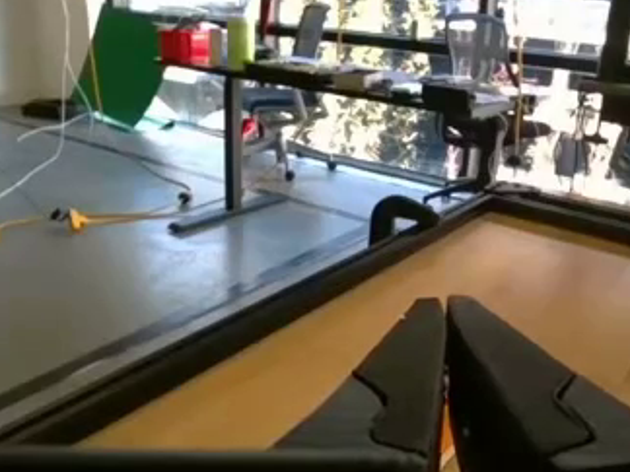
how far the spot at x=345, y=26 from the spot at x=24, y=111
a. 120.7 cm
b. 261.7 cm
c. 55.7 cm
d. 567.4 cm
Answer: b
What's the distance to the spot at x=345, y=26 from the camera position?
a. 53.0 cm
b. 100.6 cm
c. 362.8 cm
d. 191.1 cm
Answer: c
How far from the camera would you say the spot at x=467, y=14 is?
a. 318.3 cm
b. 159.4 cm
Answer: a
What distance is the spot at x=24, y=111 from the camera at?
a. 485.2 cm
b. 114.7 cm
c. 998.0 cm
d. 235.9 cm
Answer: a
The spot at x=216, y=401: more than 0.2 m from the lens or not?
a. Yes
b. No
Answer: a
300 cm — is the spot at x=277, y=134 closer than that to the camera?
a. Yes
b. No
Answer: b
